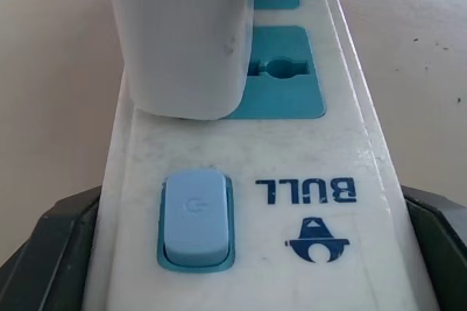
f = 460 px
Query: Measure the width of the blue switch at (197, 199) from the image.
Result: 1.2 centimetres
